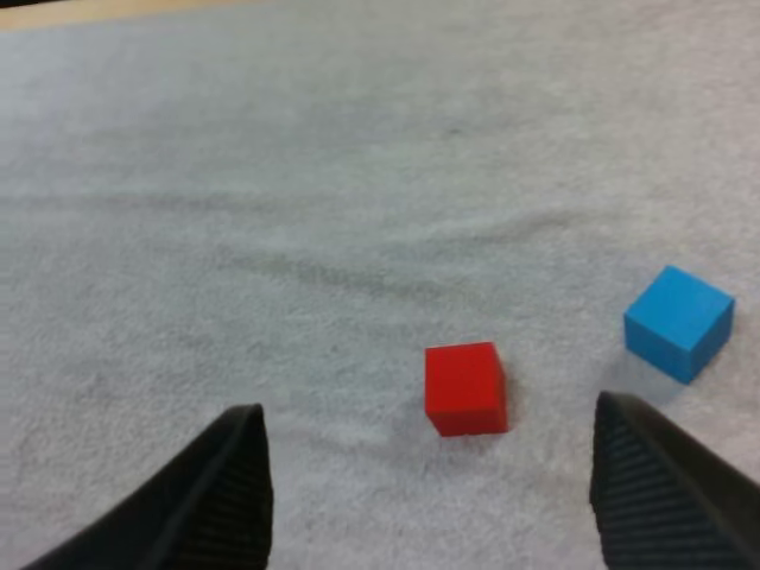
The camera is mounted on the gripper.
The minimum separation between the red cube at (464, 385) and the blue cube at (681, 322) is 69mm.
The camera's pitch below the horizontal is 53°.
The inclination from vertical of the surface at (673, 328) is 86°.
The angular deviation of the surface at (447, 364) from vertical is 86°.
